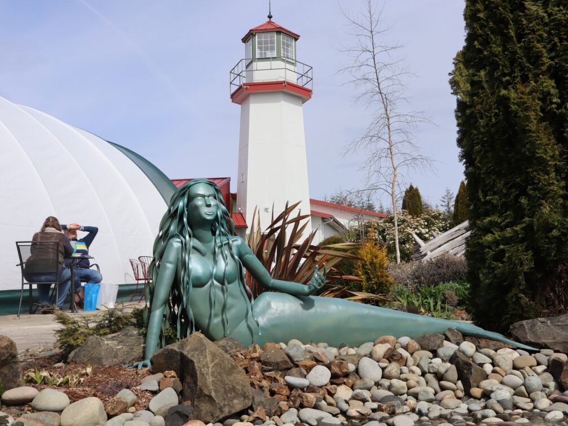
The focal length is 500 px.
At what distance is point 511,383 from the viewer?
9.39 feet

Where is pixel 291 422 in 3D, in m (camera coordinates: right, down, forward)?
(0.03, 1.00, 2.37)

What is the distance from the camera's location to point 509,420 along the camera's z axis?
247cm

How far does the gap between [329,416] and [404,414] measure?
14.9 inches

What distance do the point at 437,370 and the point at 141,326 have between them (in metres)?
1.98

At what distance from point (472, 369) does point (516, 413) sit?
1.08 ft

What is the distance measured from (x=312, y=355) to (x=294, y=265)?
190 centimetres

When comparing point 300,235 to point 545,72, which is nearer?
point 545,72

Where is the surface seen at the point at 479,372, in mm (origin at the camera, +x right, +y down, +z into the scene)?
(1119, 913, 2867)

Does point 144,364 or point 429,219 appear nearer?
point 144,364

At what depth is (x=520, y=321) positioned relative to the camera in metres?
3.56

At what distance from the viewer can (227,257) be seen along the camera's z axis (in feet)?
11.0

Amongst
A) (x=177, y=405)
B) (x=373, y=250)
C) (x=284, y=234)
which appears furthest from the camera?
(x=373, y=250)

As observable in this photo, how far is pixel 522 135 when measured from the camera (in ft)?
12.5

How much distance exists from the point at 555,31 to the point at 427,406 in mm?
3048

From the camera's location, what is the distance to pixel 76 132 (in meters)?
12.3

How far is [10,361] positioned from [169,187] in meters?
12.4

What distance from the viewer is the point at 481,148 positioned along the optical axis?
4101 mm

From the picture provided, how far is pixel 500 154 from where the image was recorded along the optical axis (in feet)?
13.1

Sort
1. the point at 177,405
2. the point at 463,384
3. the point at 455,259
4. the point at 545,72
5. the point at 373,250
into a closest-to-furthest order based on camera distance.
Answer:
1. the point at 177,405
2. the point at 463,384
3. the point at 545,72
4. the point at 373,250
5. the point at 455,259

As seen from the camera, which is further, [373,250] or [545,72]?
[373,250]

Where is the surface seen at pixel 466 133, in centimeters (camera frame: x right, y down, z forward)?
(157, -68, 430)

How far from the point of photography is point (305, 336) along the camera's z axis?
3416mm
